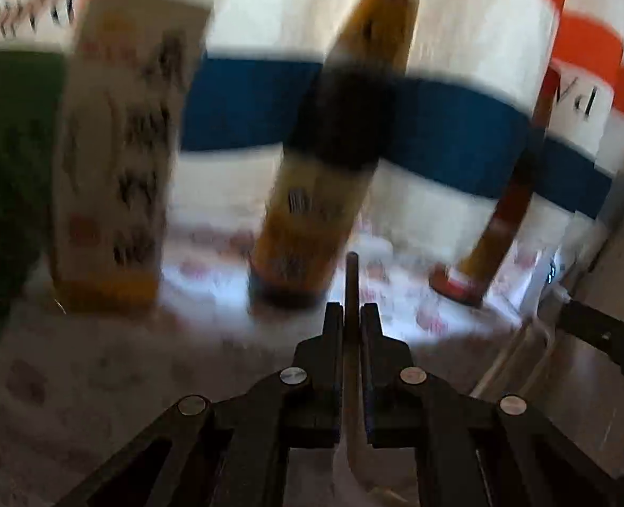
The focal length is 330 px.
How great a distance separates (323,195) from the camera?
0.595ft

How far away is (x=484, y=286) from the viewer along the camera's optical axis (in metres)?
0.284

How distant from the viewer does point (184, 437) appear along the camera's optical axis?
55 mm

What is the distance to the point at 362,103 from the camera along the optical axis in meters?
0.165

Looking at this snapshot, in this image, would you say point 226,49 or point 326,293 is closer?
point 226,49

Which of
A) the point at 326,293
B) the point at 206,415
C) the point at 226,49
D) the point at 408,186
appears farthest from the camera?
the point at 326,293

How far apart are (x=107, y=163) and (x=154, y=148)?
2.3 cm

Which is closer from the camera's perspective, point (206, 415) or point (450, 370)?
point (206, 415)

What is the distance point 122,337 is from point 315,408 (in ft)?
0.413

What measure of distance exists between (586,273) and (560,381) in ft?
0.471

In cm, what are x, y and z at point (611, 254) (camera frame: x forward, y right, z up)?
(26.4, 34.9, -1.0)

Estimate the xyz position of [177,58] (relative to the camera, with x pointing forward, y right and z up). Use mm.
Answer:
(110, -59, 79)

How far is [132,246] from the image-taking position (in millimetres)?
144

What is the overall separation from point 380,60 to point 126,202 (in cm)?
15.0

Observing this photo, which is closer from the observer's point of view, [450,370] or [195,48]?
[195,48]

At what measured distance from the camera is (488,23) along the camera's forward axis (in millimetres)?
130

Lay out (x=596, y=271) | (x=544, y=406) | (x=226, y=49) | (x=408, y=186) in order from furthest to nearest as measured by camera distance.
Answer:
(x=544, y=406) → (x=596, y=271) → (x=408, y=186) → (x=226, y=49)

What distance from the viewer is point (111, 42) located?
3.55 inches

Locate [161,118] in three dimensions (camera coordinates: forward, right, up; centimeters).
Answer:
(12.1, -6.6, 5.6)

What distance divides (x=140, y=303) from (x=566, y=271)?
42.8cm

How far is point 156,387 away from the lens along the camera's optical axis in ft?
0.533

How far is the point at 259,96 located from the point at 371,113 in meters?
0.066

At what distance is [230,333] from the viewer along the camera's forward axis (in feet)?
0.588
